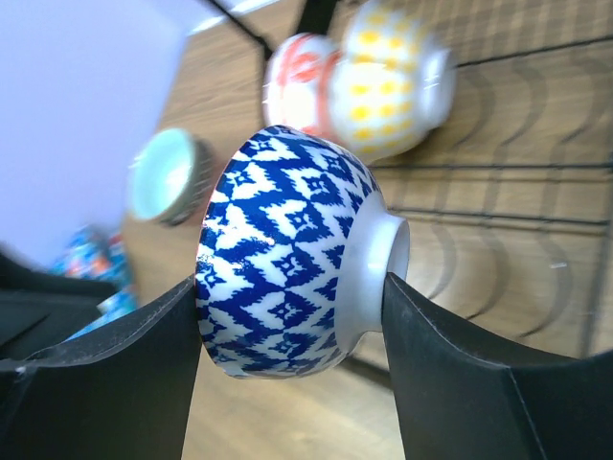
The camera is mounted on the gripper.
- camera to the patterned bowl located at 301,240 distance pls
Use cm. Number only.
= 11.9
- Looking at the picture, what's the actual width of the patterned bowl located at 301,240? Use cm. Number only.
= 6.6
